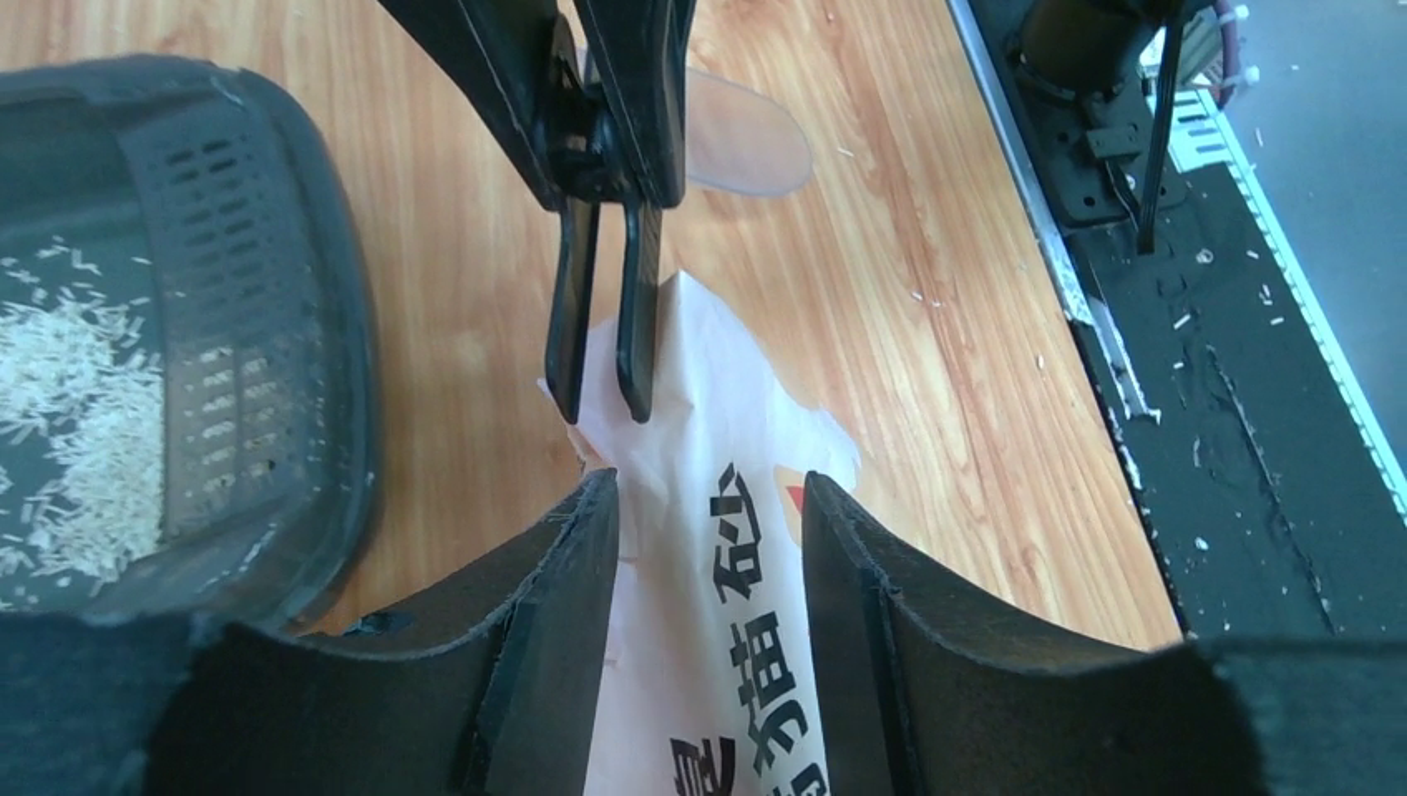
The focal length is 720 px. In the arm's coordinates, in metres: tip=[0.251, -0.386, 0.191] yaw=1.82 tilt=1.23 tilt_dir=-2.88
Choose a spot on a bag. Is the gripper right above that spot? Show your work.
Bag: at (720, 531)
Spot straight below the gripper: (709, 488)
Offset right in the image ≈ 0.003 m
Offset up in the image ≈ -0.009 m
Image right, in the arm's axes = (cos(yaw), sin(yaw)) = (cos(1.82), sin(1.82)) = (-0.247, 0.969)
Image up, in the arm's axes = (-sin(yaw), cos(yaw)) = (-0.969, -0.247)
Move = offset right × image right + offset up × image up = 0.003 × (-0.247, 0.969) + (-0.009) × (-0.969, -0.247) = (0.008, 0.005) m
Goal = tip + move = (0.251, -0.386) + (0.008, 0.005) = (0.259, -0.381) m
Distance to move = √(0.008² + 0.005²) = 0.009 m
Lined up (within 0.02 m)? 0.009 < 0.02, so yes
